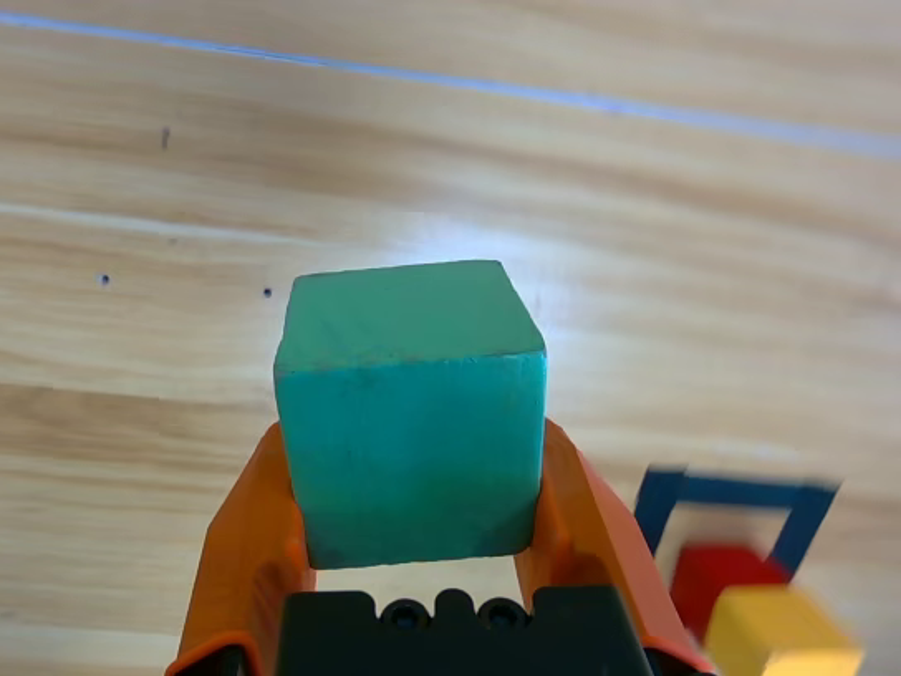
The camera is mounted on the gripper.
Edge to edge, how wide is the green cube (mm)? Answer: 41
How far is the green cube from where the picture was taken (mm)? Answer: 100
